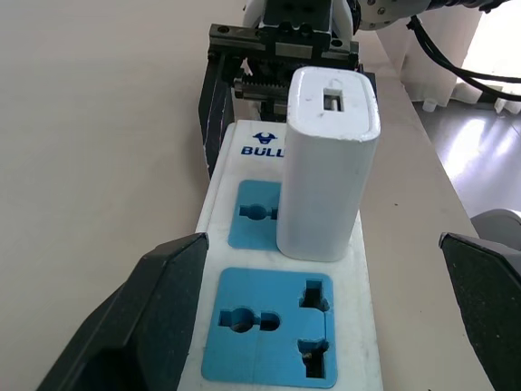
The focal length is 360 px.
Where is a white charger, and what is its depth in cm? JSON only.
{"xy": [332, 124], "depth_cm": 8.8}
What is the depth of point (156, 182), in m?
0.18
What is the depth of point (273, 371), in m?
0.09
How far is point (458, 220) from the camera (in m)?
0.17
